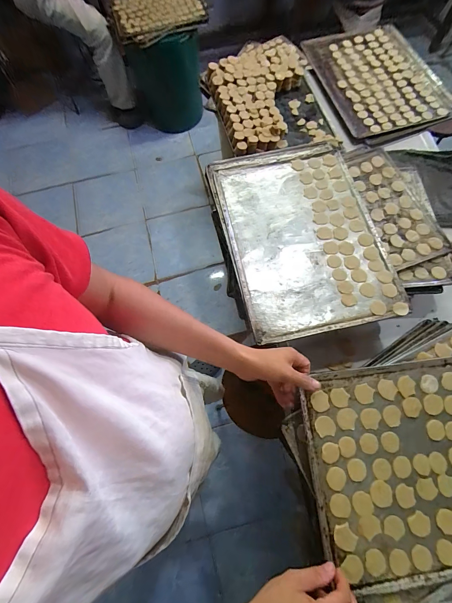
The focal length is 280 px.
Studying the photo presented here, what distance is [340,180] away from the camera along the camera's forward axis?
703mm

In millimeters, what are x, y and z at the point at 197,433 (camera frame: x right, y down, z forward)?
(-44, 206, 444)

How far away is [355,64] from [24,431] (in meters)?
1.330

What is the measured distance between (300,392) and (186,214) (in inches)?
57.57

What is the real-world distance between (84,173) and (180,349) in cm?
172.2

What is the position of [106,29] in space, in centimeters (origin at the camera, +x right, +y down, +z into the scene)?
(-62.1, -141.2, 147.6)

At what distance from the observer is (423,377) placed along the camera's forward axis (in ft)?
1.702

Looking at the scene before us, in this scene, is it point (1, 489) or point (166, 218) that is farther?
point (166, 218)

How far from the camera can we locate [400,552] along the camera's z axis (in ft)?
1.478

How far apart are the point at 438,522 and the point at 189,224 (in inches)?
63.10

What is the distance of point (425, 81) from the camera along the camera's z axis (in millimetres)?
942

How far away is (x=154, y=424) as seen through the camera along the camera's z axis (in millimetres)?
319

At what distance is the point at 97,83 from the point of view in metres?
1.788

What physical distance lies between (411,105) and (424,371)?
896 mm

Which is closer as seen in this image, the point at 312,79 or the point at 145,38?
the point at 312,79

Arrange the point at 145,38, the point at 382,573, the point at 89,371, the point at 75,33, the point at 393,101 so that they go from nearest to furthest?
the point at 89,371 → the point at 382,573 → the point at 393,101 → the point at 145,38 → the point at 75,33

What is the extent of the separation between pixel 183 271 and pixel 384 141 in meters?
1.094

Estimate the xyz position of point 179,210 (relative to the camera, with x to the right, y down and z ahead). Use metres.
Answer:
(-0.286, -0.552, 1.734)

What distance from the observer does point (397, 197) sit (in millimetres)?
711

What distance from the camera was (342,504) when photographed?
1.512ft

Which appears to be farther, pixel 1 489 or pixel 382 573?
pixel 382 573

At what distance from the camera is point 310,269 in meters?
0.634

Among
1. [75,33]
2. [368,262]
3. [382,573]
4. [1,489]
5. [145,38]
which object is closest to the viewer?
[1,489]
